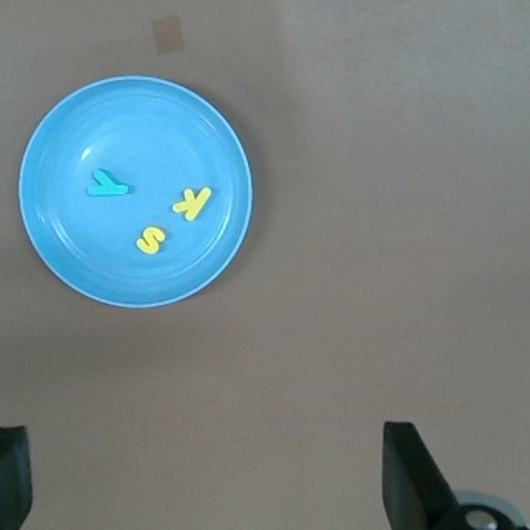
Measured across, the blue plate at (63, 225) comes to 20 cm.
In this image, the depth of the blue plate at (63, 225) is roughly 53 cm.
